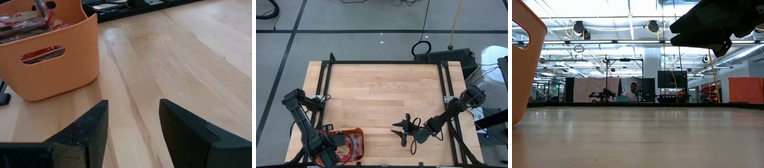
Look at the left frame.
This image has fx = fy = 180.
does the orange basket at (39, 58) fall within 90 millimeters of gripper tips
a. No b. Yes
a. No

